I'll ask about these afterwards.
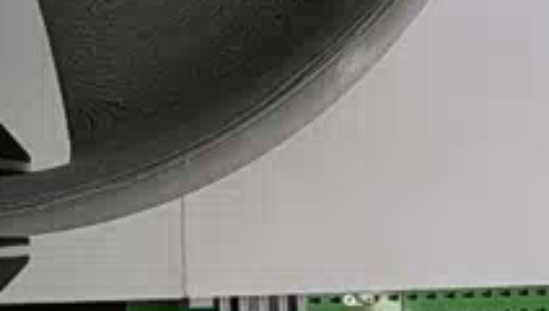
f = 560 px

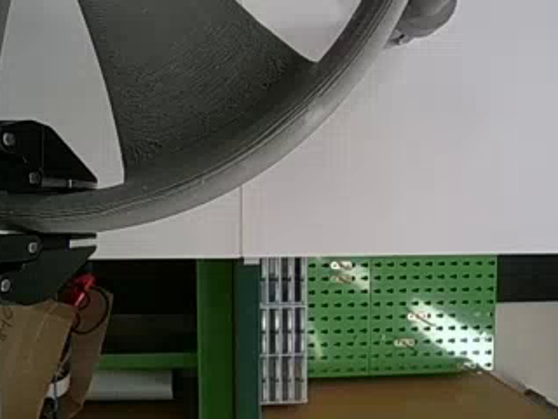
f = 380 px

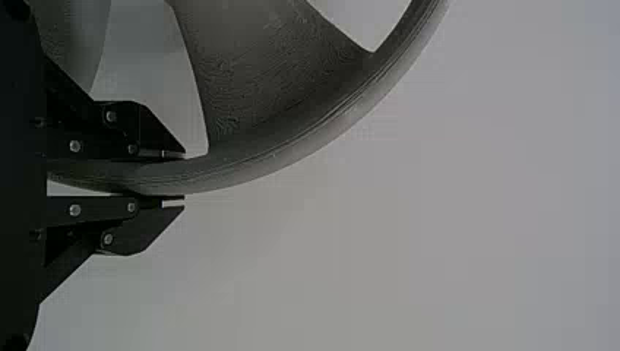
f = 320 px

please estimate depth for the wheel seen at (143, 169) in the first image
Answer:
0.124 meters
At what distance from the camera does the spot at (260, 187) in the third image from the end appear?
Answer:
0.478 meters
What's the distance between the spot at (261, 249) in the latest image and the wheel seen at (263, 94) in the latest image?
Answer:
0.139 meters
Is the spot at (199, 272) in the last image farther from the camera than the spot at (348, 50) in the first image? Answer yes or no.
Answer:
yes
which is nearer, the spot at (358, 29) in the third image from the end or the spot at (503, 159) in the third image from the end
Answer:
the spot at (358, 29) in the third image from the end
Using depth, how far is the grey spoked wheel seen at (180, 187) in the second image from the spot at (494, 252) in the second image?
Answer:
0.522 meters
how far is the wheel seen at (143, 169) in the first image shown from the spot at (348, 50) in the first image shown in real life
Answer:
0.052 meters
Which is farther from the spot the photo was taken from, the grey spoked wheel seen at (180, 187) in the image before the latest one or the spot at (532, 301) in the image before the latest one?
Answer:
the spot at (532, 301) in the image before the latest one
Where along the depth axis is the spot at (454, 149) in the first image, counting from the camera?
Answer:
0.503 meters
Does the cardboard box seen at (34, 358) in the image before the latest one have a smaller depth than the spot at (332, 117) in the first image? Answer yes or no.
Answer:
no
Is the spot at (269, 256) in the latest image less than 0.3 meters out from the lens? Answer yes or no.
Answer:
yes
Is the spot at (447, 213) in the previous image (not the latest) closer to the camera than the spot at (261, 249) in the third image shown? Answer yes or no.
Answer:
no
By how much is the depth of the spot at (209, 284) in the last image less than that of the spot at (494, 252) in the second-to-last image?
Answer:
0.291 meters
